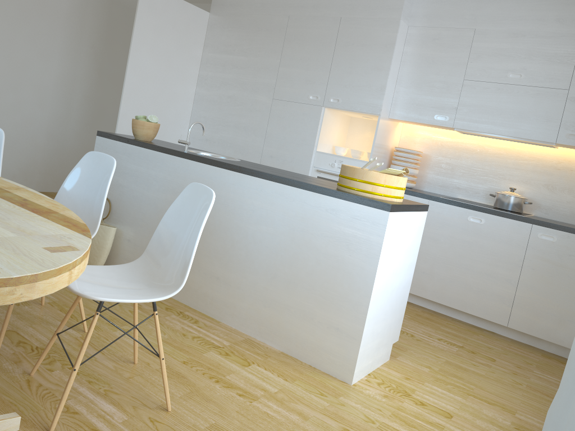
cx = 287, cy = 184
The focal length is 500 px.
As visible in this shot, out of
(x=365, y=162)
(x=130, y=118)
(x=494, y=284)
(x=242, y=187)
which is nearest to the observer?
(x=242, y=187)

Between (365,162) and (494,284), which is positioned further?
(365,162)

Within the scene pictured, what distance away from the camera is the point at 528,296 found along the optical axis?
373cm

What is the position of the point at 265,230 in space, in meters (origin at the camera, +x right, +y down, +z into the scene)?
(-0.13, 0.27, 2.87)

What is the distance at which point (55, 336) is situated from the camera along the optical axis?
79.9 inches

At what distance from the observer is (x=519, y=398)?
2.78 metres

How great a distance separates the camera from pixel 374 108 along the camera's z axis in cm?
447

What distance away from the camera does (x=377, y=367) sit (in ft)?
9.19

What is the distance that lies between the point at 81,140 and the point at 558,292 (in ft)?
17.6

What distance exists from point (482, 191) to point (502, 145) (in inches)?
17.6

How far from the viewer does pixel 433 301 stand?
420cm

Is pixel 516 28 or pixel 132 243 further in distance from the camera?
pixel 516 28

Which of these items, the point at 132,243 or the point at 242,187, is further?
the point at 132,243

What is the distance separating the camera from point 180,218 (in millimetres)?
2170

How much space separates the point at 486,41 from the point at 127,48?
4391mm

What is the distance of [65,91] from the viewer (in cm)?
584

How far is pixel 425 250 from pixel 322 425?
2.33m

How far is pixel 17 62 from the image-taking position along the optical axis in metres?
5.33

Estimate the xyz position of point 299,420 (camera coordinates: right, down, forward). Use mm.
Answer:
(49, 1007, 2116)

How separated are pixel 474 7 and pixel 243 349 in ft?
11.1

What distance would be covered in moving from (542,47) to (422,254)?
6.24 ft

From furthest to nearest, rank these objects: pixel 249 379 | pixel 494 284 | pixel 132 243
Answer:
pixel 494 284, pixel 132 243, pixel 249 379

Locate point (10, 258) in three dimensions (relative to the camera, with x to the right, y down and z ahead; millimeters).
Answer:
(-692, 187, 1244)
